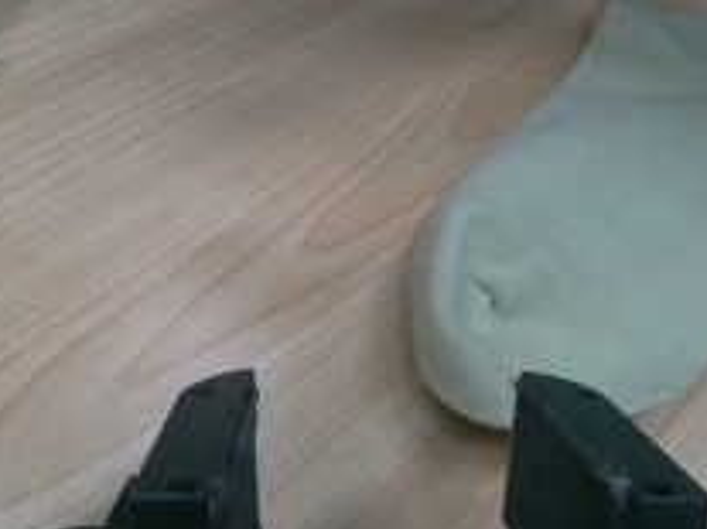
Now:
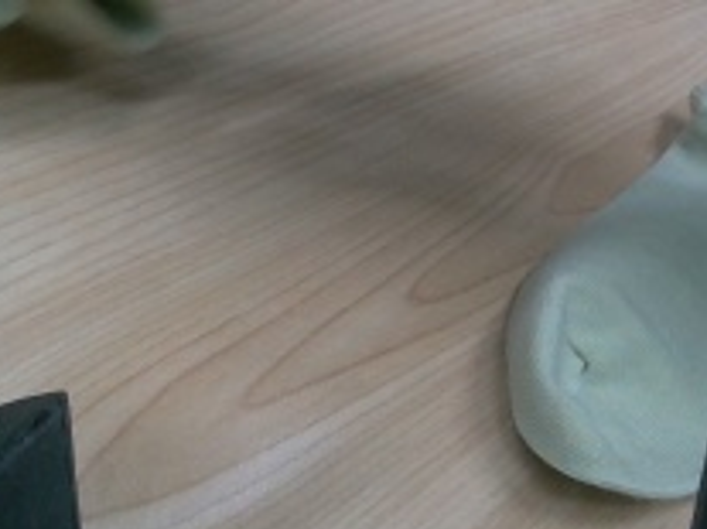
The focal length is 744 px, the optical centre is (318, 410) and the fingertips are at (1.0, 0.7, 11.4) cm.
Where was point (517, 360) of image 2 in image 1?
[419, 303]
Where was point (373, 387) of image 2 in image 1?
[270, 346]
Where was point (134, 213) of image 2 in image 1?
out of view
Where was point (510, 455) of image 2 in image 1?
[419, 403]
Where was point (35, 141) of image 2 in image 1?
out of view
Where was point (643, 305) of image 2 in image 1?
[551, 229]
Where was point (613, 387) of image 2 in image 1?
[523, 320]
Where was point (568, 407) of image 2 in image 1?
[471, 350]
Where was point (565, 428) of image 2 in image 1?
[468, 372]
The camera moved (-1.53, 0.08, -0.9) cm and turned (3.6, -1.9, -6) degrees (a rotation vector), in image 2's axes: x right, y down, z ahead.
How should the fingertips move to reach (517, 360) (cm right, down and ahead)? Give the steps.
Match in image 1: (419, 303)
Lens distortion: small
With the camera's turn undone = (419, 303) rotated by (-3.6, 1.9, 6) degrees = (452, 362)
Disparity in x = 452 - 517 = -65 px
Pixels from centre = 452 - 318 = 134 px
Depth = (focal length * move right - pixels from centre * move ahead) / disparity = (744 * (-1.53) - 134 * (-0.9)) / (-65) = (-1138.32 - (-120.6)) / (-65) = -1017.72 / (-65) = 15.7 cm
Right of the camera = (x - centre x) * depth / focal length = (517 - 318) * 15.7 / 744 = 4.2 cm
Down from the camera = (y - centre y) * depth / focal length = (360 - 410) * 15.7 / 744 = -1.1 cm
From the fingertips = (right, down, depth) - fingertips = (4.2, -1.1, 15.7) - (1.0, 0.7, 11.4) = (3.2, -1.8, 4.3) cm
Between the fingers? no
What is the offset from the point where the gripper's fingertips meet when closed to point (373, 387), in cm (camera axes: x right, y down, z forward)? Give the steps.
Match in image 1: (270, 346)
Lens distortion: small
With the camera's turn undone = (270, 346) rotated by (-3.6, 1.9, 6) degrees = (299, 390)
Disparity in x = 299 - 373 = -74 px
Pixels from centre = 299 - 318 = -19 px
Depth = (focal length * move right - pixels from centre * move ahead) / disparity = (744 * (-1.53) - (-19) * (-0.9)) / (-74) = (-1138.32 - 17.1) / (-74) = -1155.42 / (-74) = 15.6 cm
Right of the camera = (x - centre x) * depth / focal length = (373 - 318) * 15.6 / 744 = 1.2 cm
Down from the camera = (y - centre y) * depth / focal length = (387 - 410) * 15.6 / 744 = -0.5 cm
From the fingertips = (right, down, depth) - fingertips = (1.2, -0.5, 15.6) - (1.0, 0.7, 11.4) = (0.2, -1.2, 4.2) cm
Between the fingers? no
